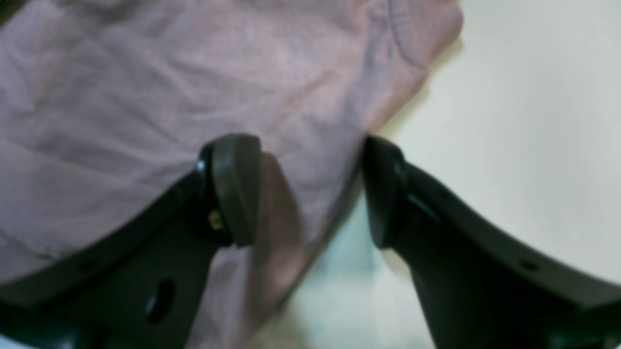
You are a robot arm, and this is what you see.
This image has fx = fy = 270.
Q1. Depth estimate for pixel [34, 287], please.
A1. roughly 46 mm

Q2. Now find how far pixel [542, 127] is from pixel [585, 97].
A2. roughly 21 mm

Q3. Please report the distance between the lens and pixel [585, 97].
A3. roughly 106 mm

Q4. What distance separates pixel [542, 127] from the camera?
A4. roughly 108 mm

